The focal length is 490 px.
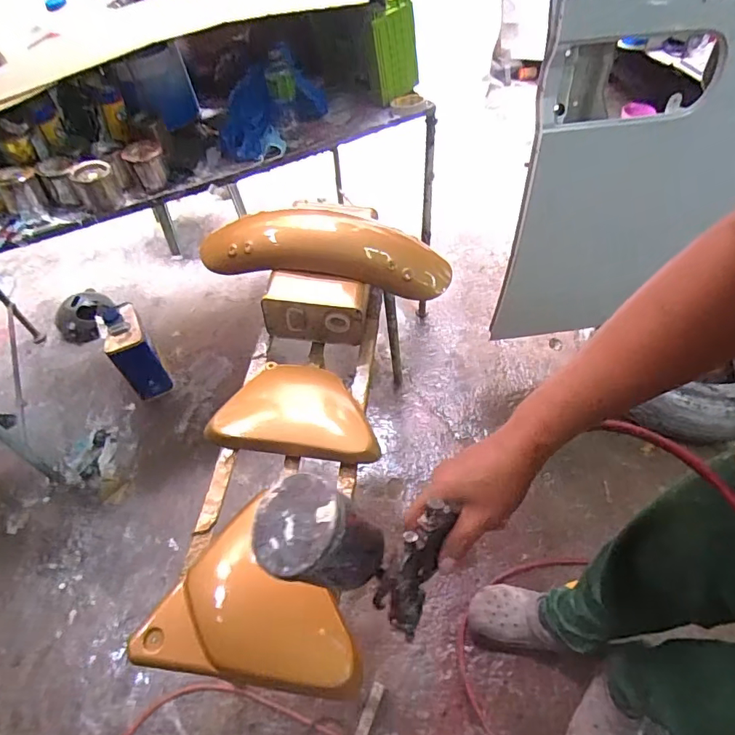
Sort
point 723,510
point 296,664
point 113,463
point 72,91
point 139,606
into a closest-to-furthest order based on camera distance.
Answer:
point 723,510, point 296,664, point 72,91, point 139,606, point 113,463

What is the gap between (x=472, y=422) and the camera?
4.450 feet

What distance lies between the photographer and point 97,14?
1.006m

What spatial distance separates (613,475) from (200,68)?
4.306 ft

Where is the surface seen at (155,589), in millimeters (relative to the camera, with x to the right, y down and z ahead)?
(-495, 521, 1172)

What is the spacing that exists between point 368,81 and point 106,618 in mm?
1357

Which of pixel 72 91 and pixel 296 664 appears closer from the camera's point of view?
pixel 296 664

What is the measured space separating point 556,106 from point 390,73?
49.4 centimetres

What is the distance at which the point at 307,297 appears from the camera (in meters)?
0.780

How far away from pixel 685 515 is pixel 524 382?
859 millimetres

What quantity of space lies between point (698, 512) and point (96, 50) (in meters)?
1.363

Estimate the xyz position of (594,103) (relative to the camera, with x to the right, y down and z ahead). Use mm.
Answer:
(405, -471, 848)

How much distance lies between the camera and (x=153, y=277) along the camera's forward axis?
1.826m

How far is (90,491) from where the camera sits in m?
1.337

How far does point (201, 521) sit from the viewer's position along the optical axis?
67.8cm

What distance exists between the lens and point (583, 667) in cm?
98.2

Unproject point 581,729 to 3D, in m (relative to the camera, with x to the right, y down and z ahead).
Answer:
(0.400, 0.673, 0.915)

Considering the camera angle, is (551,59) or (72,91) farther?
(72,91)

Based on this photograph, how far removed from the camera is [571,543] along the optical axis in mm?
1190

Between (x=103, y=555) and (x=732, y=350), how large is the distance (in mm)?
1380

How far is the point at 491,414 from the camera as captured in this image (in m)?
1.367

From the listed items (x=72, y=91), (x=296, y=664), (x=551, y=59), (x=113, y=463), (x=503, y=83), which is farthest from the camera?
(x=503, y=83)

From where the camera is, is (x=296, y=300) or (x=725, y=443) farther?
(x=725, y=443)
